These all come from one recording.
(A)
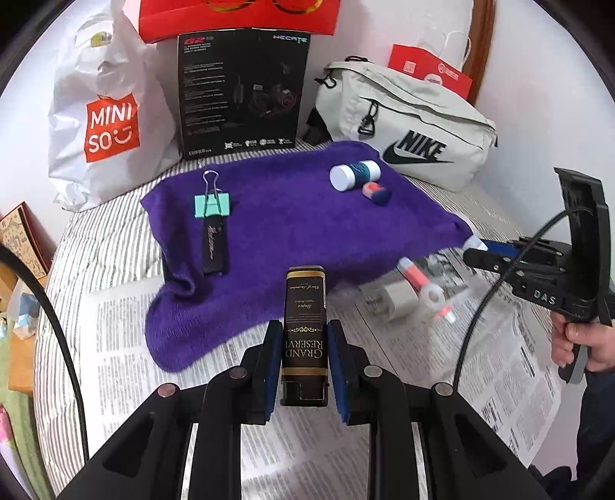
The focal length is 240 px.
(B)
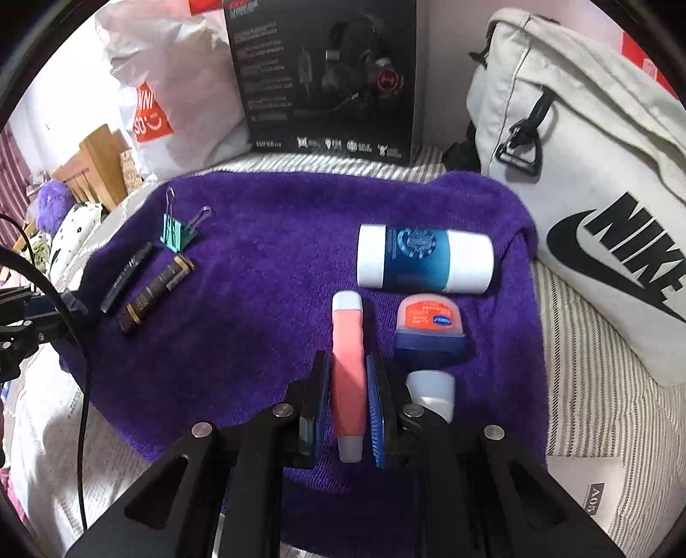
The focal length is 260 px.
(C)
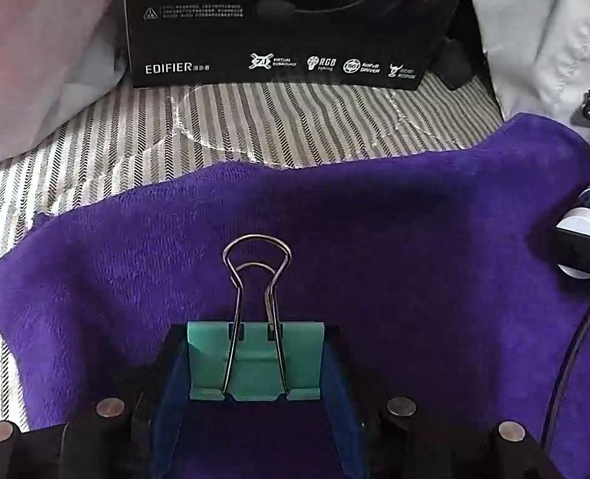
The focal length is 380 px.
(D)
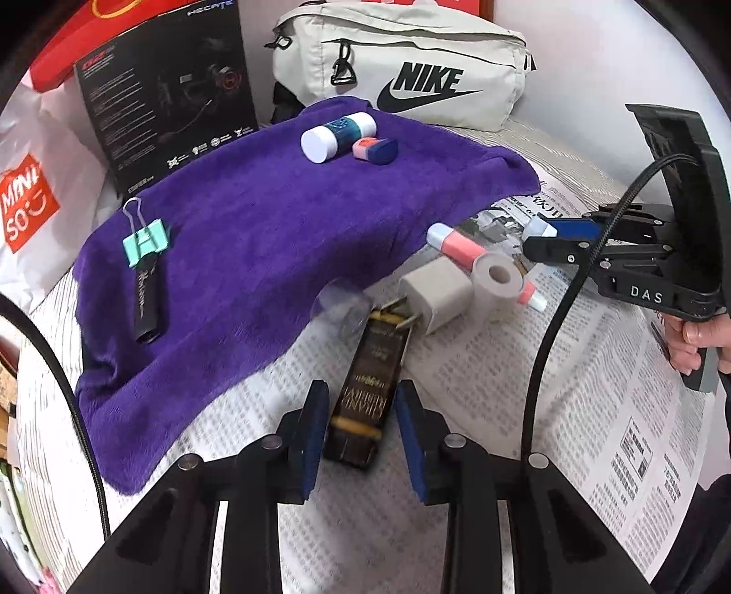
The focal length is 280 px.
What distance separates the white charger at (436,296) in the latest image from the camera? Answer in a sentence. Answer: The white charger at (436,296) in the latest image appears at a camera distance of 125 mm.
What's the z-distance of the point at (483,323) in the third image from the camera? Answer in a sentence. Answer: The distance from the camera to the point at (483,323) in the third image is 167 mm.
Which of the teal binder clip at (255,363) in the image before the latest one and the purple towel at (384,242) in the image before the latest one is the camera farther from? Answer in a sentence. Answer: Seen from the camera, of the teal binder clip at (255,363) in the image before the latest one and the purple towel at (384,242) in the image before the latest one the further one is the purple towel.
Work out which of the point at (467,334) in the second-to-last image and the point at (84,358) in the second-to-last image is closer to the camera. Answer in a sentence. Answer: For the point at (467,334) in the second-to-last image versus the point at (84,358) in the second-to-last image, closer to the camera is the point at (84,358) in the second-to-last image.
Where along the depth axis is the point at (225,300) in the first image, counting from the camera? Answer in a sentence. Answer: Along the camera's viewing axis, the point at (225,300) in the first image is 159 mm out.
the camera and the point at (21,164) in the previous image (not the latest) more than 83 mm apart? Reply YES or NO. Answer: YES.
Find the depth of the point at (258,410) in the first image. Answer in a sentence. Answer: The range from the camera to the point at (258,410) in the first image is 62 mm.
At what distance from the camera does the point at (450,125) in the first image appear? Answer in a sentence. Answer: The point at (450,125) in the first image lies at roughly 319 mm from the camera.
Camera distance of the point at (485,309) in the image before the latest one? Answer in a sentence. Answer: Measured from the camera, the point at (485,309) in the image before the latest one is 171 mm away.
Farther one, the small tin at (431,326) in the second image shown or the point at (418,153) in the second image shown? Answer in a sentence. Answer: Out of the small tin at (431,326) in the second image shown and the point at (418,153) in the second image shown, the one further from the camera is the point at (418,153) in the second image shown.
